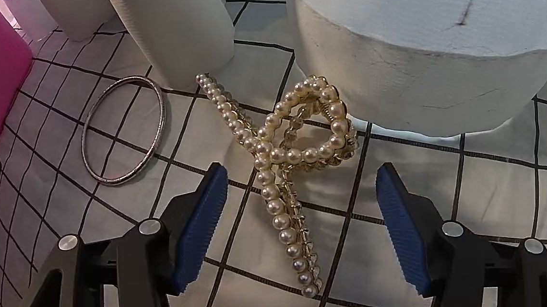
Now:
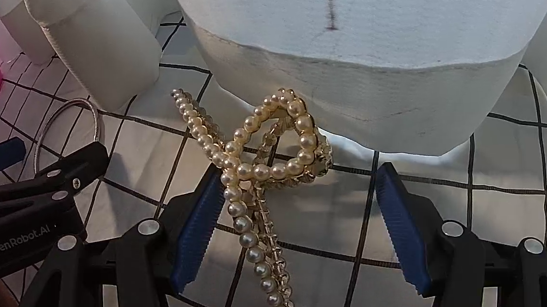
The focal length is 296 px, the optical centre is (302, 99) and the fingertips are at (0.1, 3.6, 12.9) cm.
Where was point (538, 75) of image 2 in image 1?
out of view
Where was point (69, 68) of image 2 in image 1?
[137, 41]
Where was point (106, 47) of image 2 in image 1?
[187, 18]
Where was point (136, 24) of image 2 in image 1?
out of view
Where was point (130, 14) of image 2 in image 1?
out of view
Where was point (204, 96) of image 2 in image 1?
[290, 74]
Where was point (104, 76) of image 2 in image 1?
[177, 51]
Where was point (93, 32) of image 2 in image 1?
[176, 1]
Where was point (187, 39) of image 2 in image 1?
[262, 17]
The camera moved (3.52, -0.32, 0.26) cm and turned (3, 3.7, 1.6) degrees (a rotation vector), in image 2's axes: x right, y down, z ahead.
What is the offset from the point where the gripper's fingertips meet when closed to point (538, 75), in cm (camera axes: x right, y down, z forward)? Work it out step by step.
Same point in image 1: out of view, so can't triangulate
Estimated depth ~ 13.3 cm
Right of the camera ~ 13.9 cm
Down from the camera ~ -1.4 cm
From the fingertips = (right, down, depth) - fingertips = (13.9, -1.4, 13.3) - (0.1, 3.6, 12.9) = (13.8, -5.0, 0.4) cm
Is that point where the fingertips would close? no
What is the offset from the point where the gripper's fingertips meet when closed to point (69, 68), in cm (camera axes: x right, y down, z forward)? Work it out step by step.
Same point in image 1: (137, 41)
Lens distortion: too large to triangulate
Estimated depth ~ 12.6 cm
Right of the camera ~ -12.9 cm
Down from the camera ~ -1.8 cm
From the fingertips = (right, down, depth) - fingertips = (-12.9, -1.8, 12.6) - (0.1, 3.6, 12.9) = (-13.0, -5.4, -0.3) cm
Is that point where the fingertips would close? no
